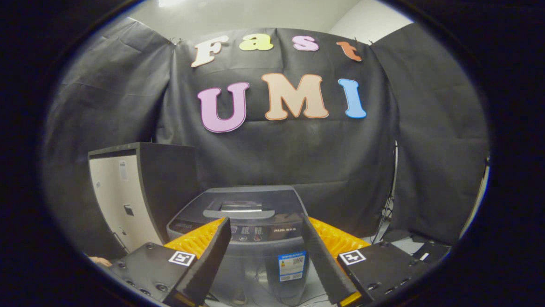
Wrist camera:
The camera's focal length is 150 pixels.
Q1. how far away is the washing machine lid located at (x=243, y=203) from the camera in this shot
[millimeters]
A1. 431

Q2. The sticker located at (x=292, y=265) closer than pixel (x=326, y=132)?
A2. yes

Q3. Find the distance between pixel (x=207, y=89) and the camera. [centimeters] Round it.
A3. 72

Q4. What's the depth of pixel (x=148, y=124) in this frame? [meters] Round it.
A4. 0.64

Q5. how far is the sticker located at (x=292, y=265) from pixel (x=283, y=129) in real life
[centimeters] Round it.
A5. 64

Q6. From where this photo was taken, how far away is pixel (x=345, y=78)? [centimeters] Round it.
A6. 74

